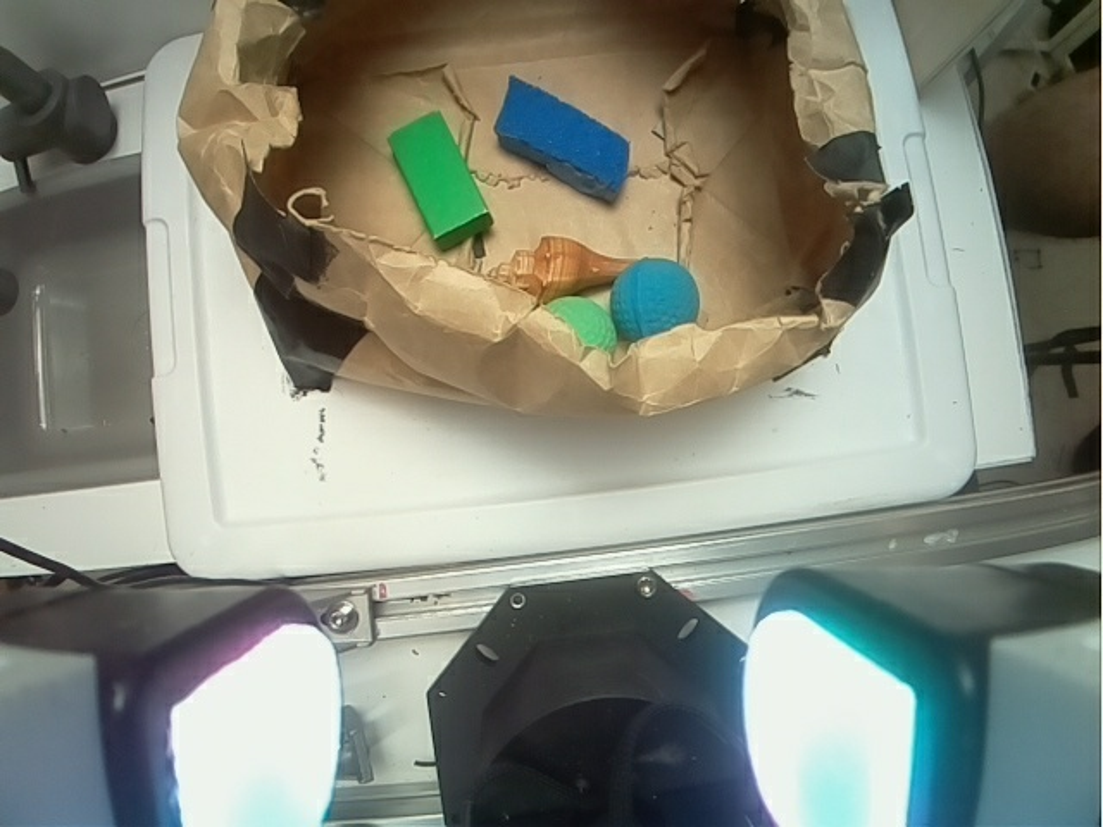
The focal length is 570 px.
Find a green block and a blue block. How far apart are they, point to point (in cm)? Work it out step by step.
Green block: at (440, 178), depth ~ 26.5 cm
Blue block: at (562, 138), depth ~ 26.9 cm
Gap in the image plane ~ 6.2 cm
Depth gap = 26.9 - 26.5 = 0.4 cm
Distance = sqrt(gap in the image plane**2 + depth gap**2) = sqrt(6.2**2 + 0.4**2) = 6.2 cm
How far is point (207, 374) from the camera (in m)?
0.284
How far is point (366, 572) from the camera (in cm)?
28.0
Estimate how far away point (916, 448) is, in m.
0.274
